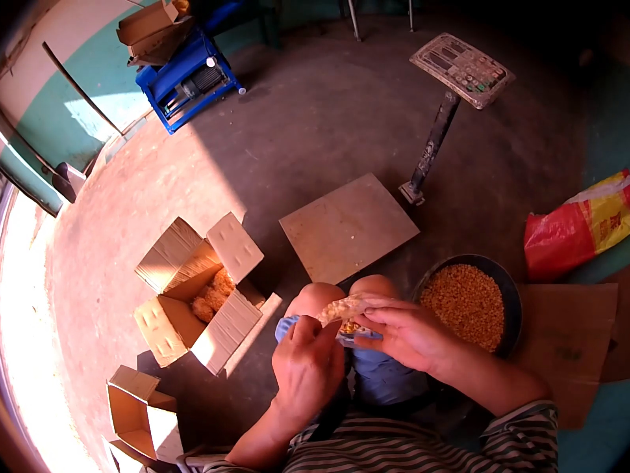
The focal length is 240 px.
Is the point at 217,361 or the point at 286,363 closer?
the point at 286,363

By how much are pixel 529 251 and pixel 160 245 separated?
4.946 feet

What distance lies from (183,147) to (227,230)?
1.007 meters

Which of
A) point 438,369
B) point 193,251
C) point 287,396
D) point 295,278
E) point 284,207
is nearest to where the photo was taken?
point 438,369

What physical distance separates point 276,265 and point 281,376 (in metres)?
0.709

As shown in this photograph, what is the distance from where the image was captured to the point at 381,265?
89.8 centimetres

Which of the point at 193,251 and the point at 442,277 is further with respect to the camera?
the point at 193,251

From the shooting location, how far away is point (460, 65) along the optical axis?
39.3cm

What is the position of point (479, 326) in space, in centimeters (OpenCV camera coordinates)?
(45.7, 26.0, 53.5)

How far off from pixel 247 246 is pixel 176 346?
40.2 cm

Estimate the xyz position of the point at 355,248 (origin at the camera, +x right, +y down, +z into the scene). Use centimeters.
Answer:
(13.8, 4.1, 82.2)

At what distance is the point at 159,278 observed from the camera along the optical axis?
684mm

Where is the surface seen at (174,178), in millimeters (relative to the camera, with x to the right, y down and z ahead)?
(-823, -327, 1222)

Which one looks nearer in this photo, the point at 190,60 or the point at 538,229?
the point at 538,229

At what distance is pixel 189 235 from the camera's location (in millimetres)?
739

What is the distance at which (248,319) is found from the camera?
619mm

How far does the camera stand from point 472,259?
546 millimetres

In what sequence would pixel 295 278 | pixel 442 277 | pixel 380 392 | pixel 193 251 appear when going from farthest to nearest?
pixel 295 278 > pixel 193 251 > pixel 442 277 > pixel 380 392

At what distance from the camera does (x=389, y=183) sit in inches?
41.31

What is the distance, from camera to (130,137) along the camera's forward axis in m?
1.588

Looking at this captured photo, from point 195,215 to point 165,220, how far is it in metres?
0.215

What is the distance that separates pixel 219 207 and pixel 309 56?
1.606 m

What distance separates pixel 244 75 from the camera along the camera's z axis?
1.682 metres
